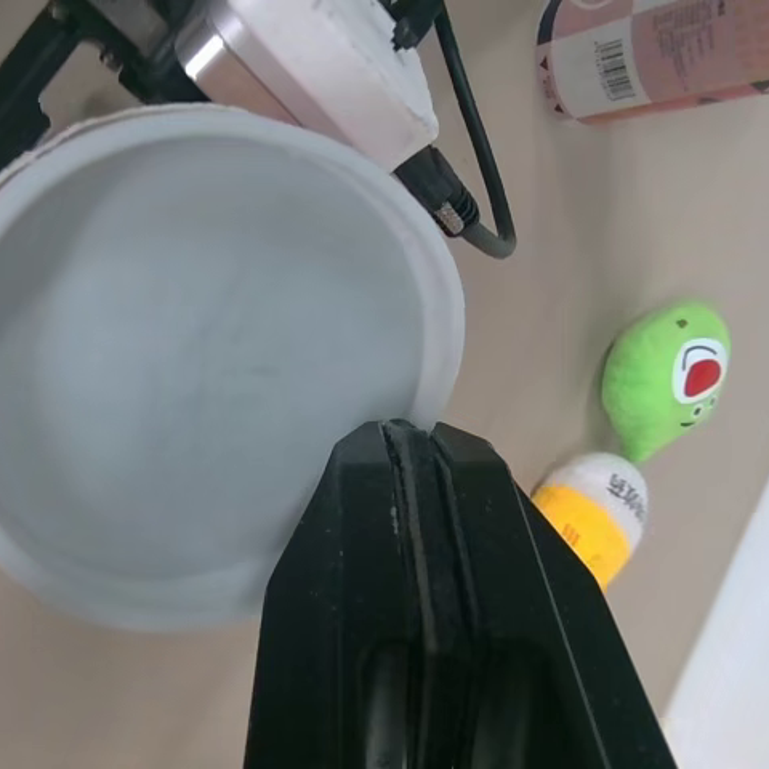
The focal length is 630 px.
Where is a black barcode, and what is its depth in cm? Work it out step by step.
Pixel: (612, 64)
Opposite edges: (607, 44), (621, 100)
Apparent span = √((621 − 607)² + (100 − 44)²) = 58 px
Physical span ≈ 2.5 cm
Depth = focal length × physical span / apparent span = 630 × 2.5 / 58 = 27.2 cm
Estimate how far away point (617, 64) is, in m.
0.270
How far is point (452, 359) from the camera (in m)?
0.099
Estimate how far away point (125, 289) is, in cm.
9.0
